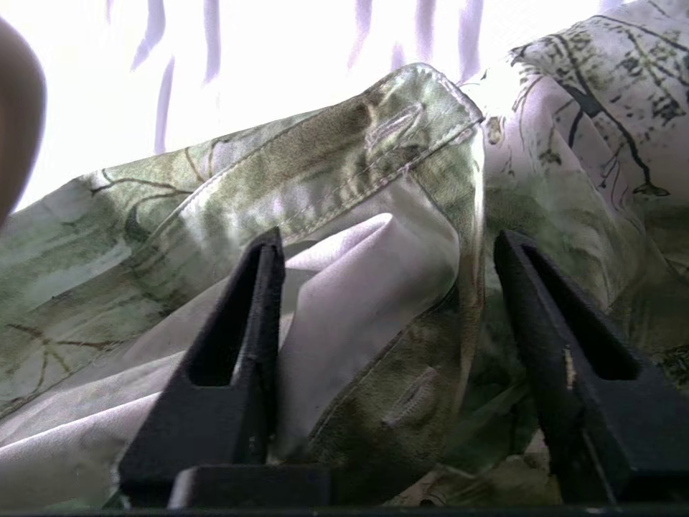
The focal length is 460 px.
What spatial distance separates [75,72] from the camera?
44.8 centimetres

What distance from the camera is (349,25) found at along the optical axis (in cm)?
26.2

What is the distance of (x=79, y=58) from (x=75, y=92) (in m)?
0.033

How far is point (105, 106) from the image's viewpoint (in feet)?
1.414

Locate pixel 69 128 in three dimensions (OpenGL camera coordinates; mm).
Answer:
(-278, 132, -471)

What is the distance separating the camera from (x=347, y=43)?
0.265 metres

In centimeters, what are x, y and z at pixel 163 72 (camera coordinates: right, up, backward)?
(-14.6, 15.0, -37.5)

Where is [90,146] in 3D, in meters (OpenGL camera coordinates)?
(-0.252, 0.110, -0.460)

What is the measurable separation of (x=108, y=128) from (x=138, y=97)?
0.058 metres

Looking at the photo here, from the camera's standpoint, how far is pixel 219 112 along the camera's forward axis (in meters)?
0.350

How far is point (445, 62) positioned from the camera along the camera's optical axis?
0.769ft

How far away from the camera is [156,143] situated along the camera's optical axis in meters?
0.385

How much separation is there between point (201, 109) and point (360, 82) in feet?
0.510

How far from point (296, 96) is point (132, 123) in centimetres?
19.3

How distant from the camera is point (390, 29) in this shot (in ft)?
0.813

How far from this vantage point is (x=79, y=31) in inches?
16.98
